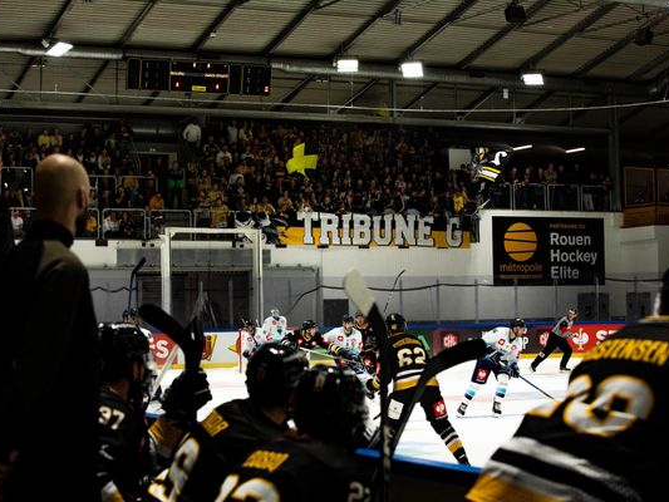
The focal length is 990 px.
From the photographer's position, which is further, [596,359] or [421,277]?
[421,277]

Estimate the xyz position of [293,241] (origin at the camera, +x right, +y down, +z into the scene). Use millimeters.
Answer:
(-1000, -227, 23817)

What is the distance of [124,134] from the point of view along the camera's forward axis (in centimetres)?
2410

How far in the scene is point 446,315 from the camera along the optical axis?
22192 mm

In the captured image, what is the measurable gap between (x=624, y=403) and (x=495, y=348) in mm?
11494

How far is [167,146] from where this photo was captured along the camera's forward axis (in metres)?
25.8

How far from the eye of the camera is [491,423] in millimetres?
12187

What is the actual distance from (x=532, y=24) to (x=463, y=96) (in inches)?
192

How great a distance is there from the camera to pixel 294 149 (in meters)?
23.9

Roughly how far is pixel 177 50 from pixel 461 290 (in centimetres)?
850

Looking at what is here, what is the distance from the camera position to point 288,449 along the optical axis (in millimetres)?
2545

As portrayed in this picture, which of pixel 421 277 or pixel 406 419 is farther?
pixel 421 277

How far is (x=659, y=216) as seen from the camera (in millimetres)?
27476

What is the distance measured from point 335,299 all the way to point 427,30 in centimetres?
671

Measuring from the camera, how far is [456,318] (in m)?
22.1

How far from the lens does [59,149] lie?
23.1m

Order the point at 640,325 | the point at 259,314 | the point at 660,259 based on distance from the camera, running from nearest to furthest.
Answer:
1. the point at 640,325
2. the point at 259,314
3. the point at 660,259

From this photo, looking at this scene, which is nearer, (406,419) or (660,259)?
(406,419)

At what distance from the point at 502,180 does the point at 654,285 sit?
15.4ft

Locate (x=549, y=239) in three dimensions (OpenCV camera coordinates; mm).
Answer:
(5921, -329, 27177)

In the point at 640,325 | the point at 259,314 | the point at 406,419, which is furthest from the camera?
the point at 259,314

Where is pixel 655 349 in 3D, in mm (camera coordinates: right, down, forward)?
(791, 243, 2424)

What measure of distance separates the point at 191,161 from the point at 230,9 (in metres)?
4.71
